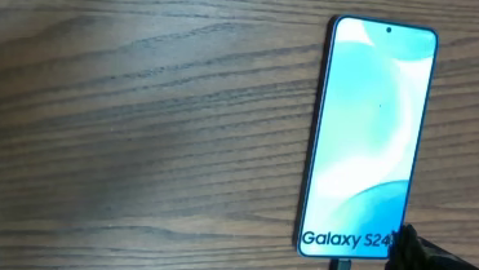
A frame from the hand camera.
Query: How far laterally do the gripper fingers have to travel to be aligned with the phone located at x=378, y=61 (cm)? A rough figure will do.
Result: right 12
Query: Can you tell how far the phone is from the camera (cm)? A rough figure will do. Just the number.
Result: 26
